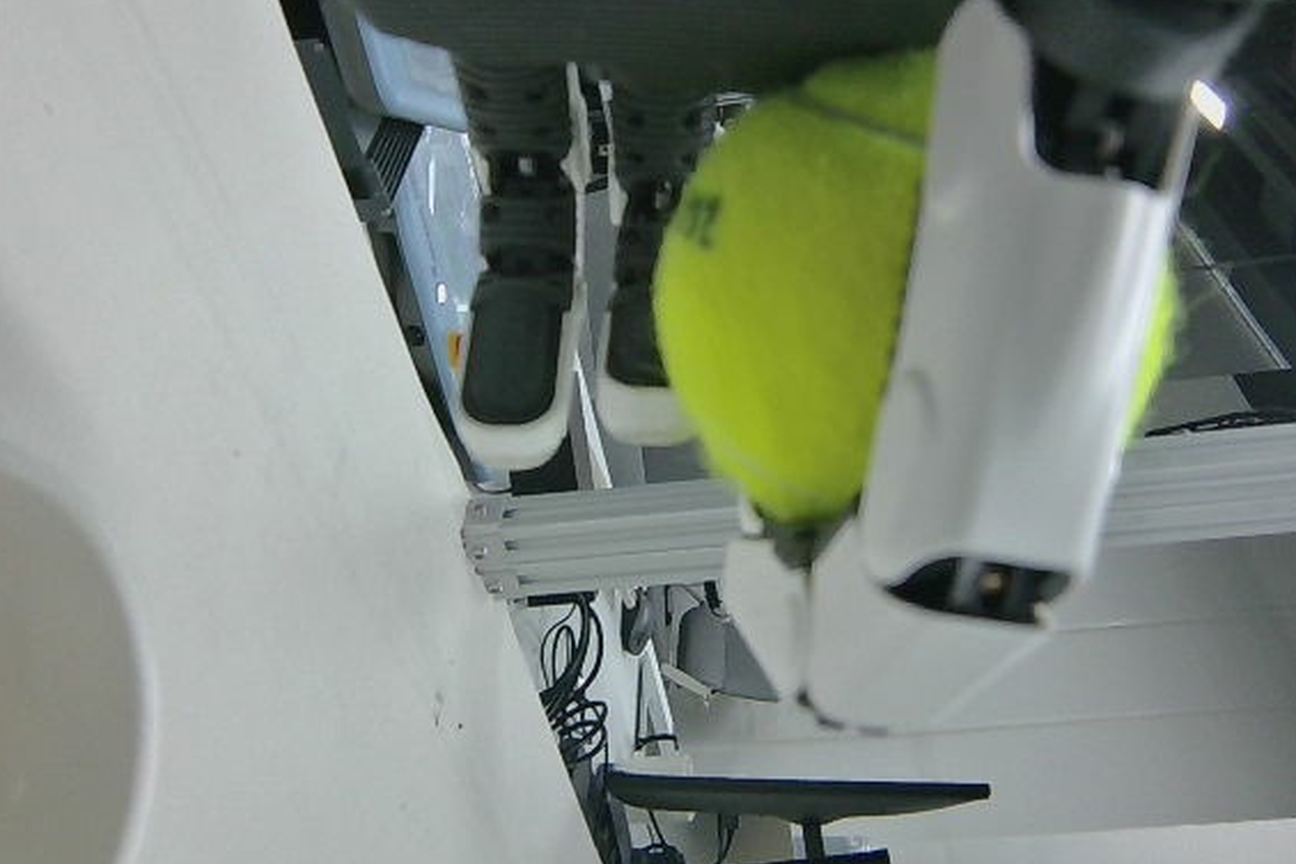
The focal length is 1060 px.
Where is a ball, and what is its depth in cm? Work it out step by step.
Position in the image: (820, 324)
Endpoints: (745, 497), (815, 71)
Size in the image = sqrt((815 - 745)^2 + (497 - 71)^2) = 432 px
Physical size: about 4.3 cm
Distance from the camera = focal length * physical size / size in the image = 1060 * 4.3 / 432 = 10.6 cm
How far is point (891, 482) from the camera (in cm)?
8.7
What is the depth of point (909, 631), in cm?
9.0
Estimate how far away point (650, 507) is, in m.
0.724
